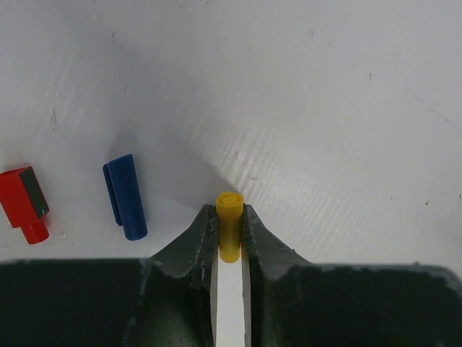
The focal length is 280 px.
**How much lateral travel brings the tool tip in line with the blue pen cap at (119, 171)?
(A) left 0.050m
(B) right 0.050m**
(A) left 0.050m

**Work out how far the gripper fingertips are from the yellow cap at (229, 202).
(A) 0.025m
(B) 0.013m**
(A) 0.025m

